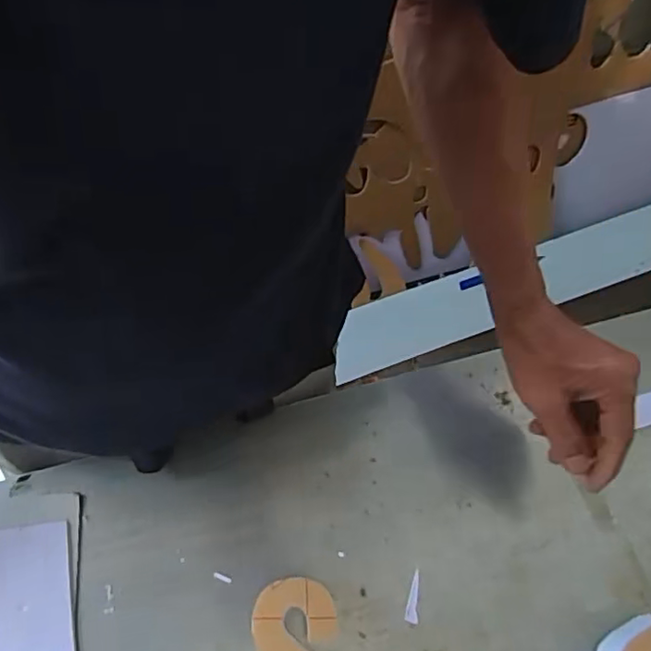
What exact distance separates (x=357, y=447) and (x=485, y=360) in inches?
5.73

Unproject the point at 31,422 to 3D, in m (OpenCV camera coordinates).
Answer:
(-0.174, 0.057, 0.335)

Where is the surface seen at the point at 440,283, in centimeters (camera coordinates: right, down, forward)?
(26.7, -9.4, 143.8)

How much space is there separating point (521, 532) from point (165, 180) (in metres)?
0.414

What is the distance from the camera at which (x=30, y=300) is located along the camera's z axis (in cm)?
27.0

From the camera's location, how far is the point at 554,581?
0.484m

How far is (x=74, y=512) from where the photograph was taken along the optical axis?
0.466m

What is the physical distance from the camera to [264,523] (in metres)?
0.485

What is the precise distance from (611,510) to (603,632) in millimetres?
100

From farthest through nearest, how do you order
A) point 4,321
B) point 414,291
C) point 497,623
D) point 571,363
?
point 414,291 > point 497,623 > point 571,363 > point 4,321

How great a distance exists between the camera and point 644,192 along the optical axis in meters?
1.587

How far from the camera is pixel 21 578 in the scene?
43.5 cm

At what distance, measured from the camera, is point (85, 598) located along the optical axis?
1.440ft

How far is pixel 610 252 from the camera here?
162.3 centimetres

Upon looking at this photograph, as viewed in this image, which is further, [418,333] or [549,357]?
[418,333]

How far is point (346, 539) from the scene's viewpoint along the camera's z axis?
1.581 feet

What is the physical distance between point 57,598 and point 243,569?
0.485 ft

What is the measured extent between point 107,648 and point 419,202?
1110 millimetres

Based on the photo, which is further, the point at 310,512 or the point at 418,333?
the point at 418,333

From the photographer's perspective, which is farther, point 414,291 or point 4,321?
point 414,291

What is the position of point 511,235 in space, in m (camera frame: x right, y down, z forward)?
(0.128, -0.061, 0.433)

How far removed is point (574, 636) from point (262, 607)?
0.824 feet

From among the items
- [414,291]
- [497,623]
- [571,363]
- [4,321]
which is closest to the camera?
[4,321]
